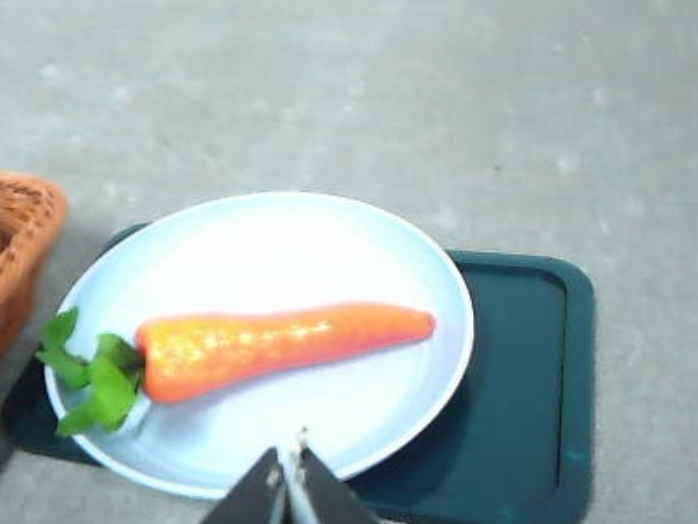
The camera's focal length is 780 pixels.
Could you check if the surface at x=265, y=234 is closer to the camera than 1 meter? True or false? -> true
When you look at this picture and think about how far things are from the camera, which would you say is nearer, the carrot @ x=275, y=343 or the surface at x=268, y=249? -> The carrot @ x=275, y=343 is in front.
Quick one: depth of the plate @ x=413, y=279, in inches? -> Roughly 15.3 inches.
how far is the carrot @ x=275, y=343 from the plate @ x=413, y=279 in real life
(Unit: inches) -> I'd say 3.3 inches.
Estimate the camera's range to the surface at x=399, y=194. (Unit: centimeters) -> It's roughly 48.3 centimeters from the lens.
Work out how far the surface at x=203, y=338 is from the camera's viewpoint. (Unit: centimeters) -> Roughly 33.7 centimeters from the viewpoint.
